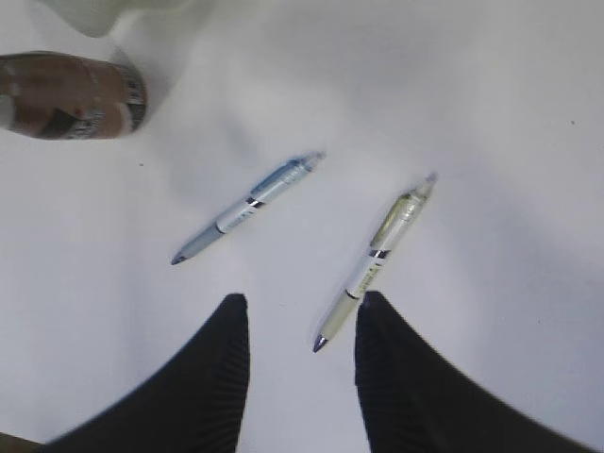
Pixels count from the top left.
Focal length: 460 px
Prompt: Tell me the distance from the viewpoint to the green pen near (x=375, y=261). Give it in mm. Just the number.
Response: 311

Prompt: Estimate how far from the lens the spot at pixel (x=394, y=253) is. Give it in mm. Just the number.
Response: 316

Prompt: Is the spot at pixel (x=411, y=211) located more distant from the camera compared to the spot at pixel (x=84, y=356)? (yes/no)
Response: No

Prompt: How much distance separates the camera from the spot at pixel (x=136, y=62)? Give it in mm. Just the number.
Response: 366

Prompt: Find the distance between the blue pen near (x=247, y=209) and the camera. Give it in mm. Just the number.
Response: 339

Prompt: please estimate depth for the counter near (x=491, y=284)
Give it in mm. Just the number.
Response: 297

